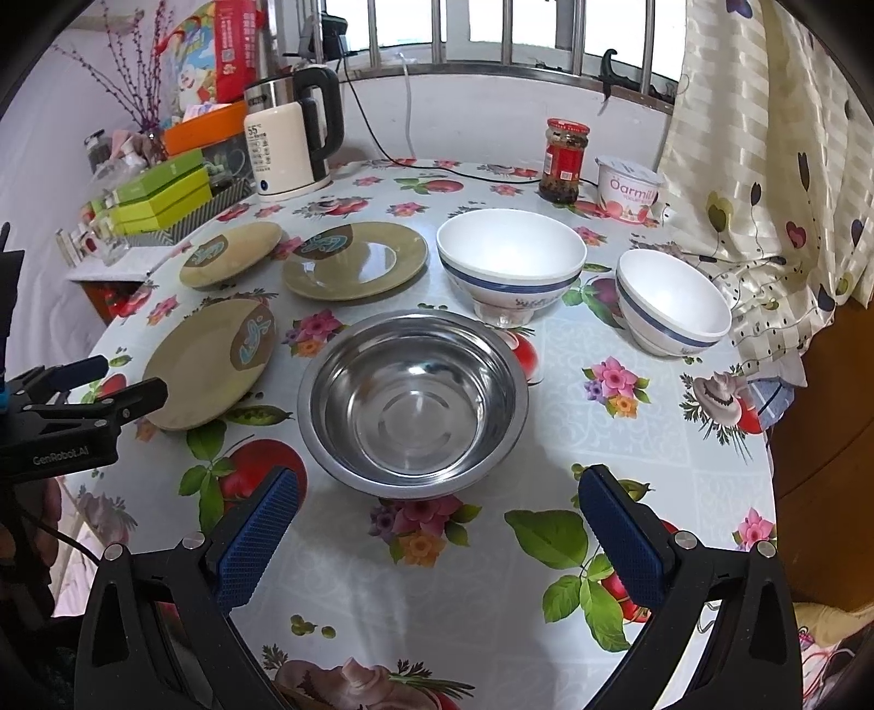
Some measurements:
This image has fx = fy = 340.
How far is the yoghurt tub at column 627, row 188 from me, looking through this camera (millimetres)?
~388 millimetres
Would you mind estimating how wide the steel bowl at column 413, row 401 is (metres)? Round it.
~0.13 metres
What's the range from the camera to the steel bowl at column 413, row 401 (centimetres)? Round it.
~22 centimetres
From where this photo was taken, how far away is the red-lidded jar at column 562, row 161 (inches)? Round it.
~16 inches
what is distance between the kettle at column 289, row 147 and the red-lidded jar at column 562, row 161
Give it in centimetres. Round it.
~44 centimetres
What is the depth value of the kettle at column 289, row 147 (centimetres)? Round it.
~43 centimetres
